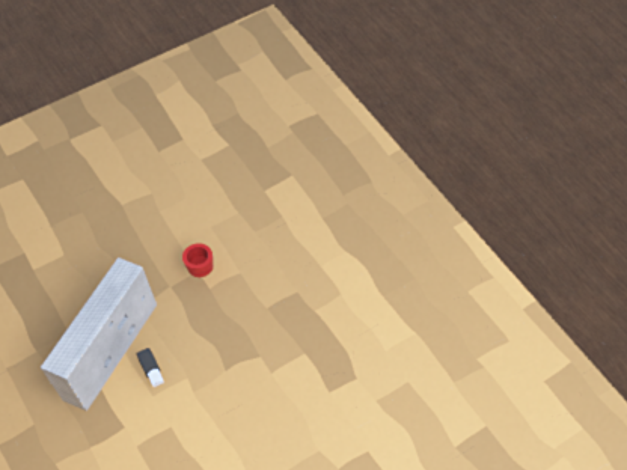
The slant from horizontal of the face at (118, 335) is 89°.
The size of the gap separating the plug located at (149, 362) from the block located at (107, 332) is 0.016 metres.
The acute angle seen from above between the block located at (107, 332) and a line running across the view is 64°.
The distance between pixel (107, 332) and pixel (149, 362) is 0.059 metres.
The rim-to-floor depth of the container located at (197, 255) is 0.017 metres.
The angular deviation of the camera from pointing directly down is 35°.
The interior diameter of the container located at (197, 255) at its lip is 0.024 metres.
